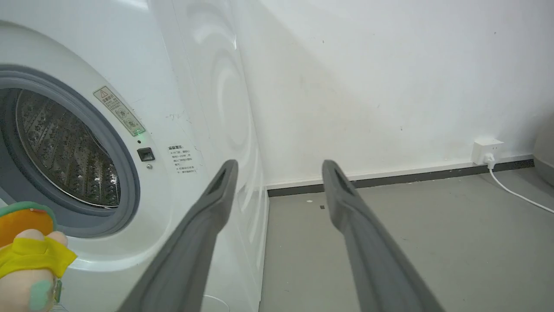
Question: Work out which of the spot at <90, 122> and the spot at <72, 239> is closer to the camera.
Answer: spot at <90, 122>

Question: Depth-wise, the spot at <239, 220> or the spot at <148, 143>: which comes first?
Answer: spot at <148, 143>

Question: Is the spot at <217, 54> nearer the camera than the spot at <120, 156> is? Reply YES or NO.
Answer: NO

